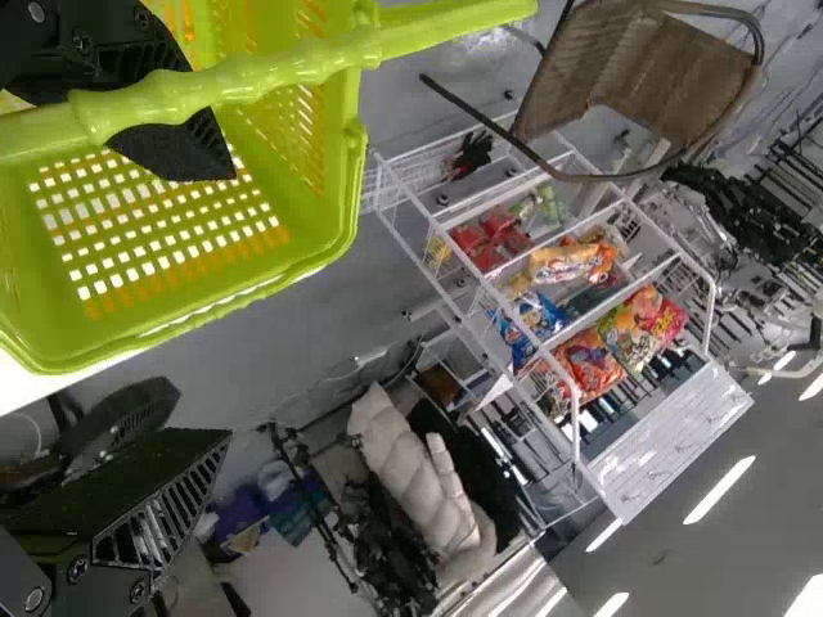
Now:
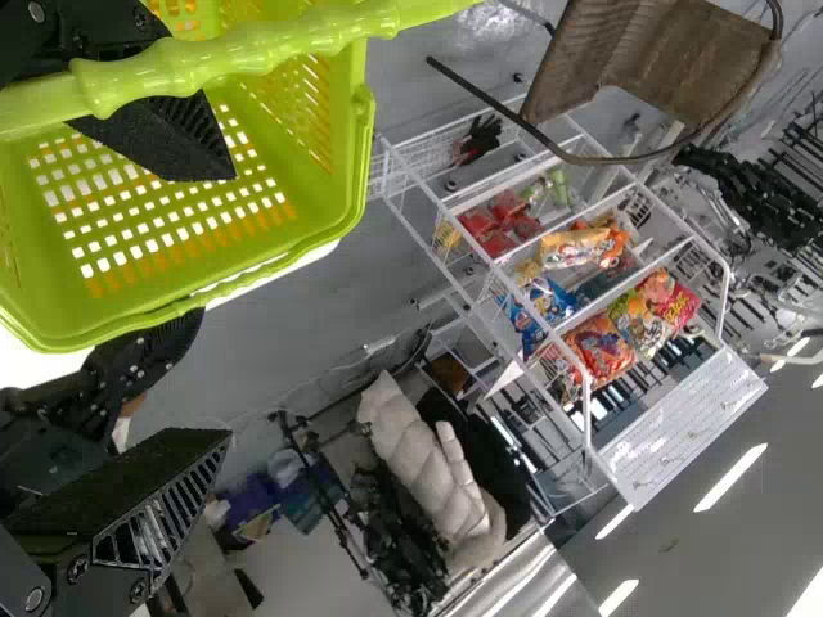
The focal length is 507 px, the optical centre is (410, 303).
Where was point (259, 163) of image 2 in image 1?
[253, 188]
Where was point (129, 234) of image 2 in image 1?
[126, 257]
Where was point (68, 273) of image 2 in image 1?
[66, 295]
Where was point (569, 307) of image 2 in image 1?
[558, 322]
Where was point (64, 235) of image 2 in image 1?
[63, 258]
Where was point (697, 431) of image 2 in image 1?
[684, 445]
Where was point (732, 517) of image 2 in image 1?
[721, 529]
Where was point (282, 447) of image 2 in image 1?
[271, 459]
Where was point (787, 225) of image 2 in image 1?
[773, 241]
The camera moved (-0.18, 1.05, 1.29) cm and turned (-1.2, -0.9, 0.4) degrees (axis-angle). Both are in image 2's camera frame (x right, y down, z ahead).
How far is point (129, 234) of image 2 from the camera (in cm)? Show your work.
Same point in image 1: (126, 257)
Lens distortion: small
With the camera's turn undone = (126, 257) rotated by (1.2, 0.9, -0.4) degrees = (135, 249)
Parallax in y = 249 - 234 = 15 px
Pixels from centre = 249 - 303 = -54 px
Depth = (focal length * move down - pixels from centre * move ahead) / parallax = (507 * 1.05 - (-54) * 1.29) / 15 = (532.35 - (-69.66)) / 15 = 602.01 / 15 = 40.1 cm
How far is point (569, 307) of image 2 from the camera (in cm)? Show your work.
Same point in image 1: (558, 322)
Lens distortion: small
With the camera's turn undone = (558, 322) rotated by (1.2, 0.9, -0.4) degrees = (567, 310)
Parallax in y = 310 - 307 = 3 px, too small to triangulate
Depth by eye: about 171.6 cm
